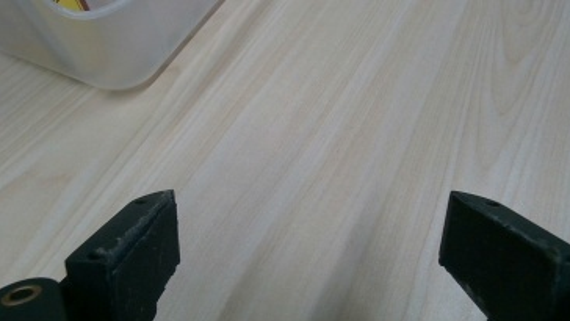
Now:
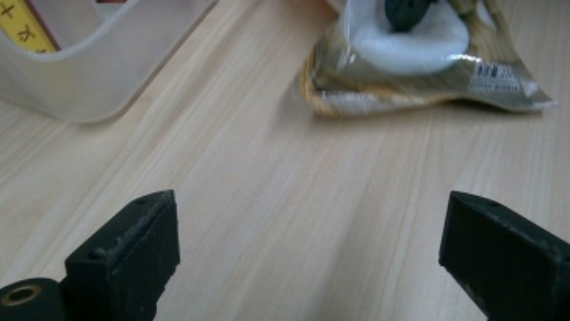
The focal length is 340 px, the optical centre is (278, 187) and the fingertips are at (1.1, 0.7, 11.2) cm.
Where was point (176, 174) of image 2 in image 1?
[204, 144]
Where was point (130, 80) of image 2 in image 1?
[159, 49]
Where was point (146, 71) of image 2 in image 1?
[175, 40]
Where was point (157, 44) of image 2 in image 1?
[187, 13]
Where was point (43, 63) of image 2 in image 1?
[75, 21]
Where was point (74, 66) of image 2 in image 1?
[105, 28]
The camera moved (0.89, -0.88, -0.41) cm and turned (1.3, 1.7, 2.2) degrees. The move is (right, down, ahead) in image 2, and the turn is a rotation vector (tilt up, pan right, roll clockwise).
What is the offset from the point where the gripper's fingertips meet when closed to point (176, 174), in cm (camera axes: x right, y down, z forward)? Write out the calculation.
In image 1: (204, 144)
Lens distortion: small
Corrected for the turn = (204, 144) rotated by (-1.3, -1.7, -2.2) degrees = (192, 155)
Parallax in y = 155 - 174 = -19 px
Pixels from centre = 155 - 187 = -32 px
Depth = (focal length * move down - pixels from centre * move ahead) / parallax = (340 * (-0.88) - (-32) * (-0.41)) / (-19) = (-299.2 - 13.12) / (-19) = -312.32 / (-19) = 16.4 cm
Right of the camera = (x - centre x) * depth / focal length = (176 - 278) * 16.4 / 340 = -4.9 cm
Down from the camera = (y - centre y) * depth / focal length = (174 - 187) * 16.4 / 340 = -0.6 cm
From the fingertips = (right, down, depth) - fingertips = (-4.9, -0.6, 16.4) - (1.1, 0.7, 11.2) = (-6.0, -1.3, 5.2) cm
Between the fingers? no
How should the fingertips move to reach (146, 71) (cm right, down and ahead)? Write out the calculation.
In image 1: (175, 40)
Lens distortion: small
Corrected for the turn = (175, 40) rotated by (-1.3, -1.7, -2.2) degrees = (159, 52)
Parallax in y = 52 - 71 = -19 px
Pixels from centre = 52 - 187 = -135 px
Depth = (focal length * move down - pixels from centre * move ahead) / parallax = (340 * (-0.88) - (-135) * (-0.41)) / (-19) = (-299.2 - 55.35) / (-19) = -354.55 / (-19) = 18.7 cm
Right of the camera = (x - centre x) * depth / focal length = (146 - 278) * 18.7 / 340 = -7.3 cm
Down from the camera = (y - centre y) * depth / focal length = (71 - 187) * 18.7 / 340 = -6.4 cm
From the fingertips = (right, down, depth) - fingertips = (-7.3, -6.4, 18.7) - (1.1, 0.7, 11.2) = (-8.4, -7.1, 7.5) cm
Between the fingers? no
